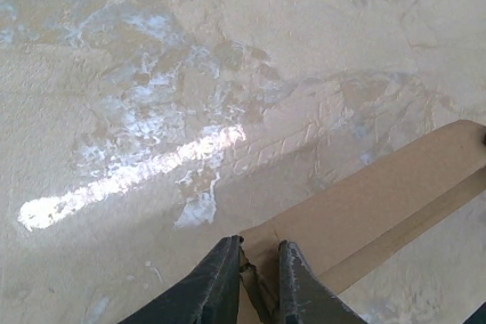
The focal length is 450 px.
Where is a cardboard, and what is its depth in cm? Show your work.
Location: (350, 226)
Edge pixels: (333, 185), (381, 262)
Size in the image = sqrt((381 - 333)**2 + (262 - 185)**2) = 91 px
Real size ~ 3.5 cm
Distance = focal length * real size / size in the image = 450 * 3.5 / 91 = 17.3 cm
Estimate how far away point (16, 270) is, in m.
0.18
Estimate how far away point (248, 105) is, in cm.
25.0
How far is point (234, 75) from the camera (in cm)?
25.1
